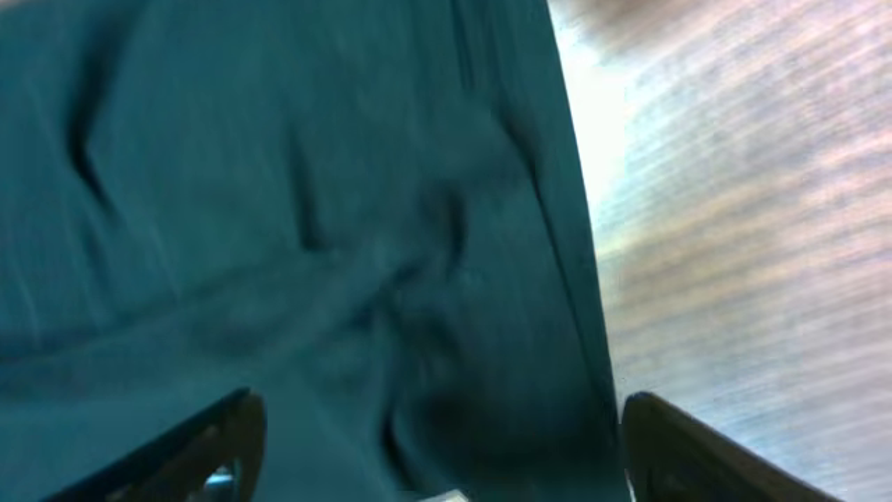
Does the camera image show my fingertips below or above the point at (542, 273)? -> In the camera image, the fingertips are below the point at (542, 273).
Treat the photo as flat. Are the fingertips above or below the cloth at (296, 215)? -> The fingertips appear below the cloth at (296, 215) in the photo.
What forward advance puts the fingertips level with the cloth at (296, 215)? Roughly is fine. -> 0.11 m from the fingertips.
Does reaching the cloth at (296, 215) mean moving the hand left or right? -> That's left.
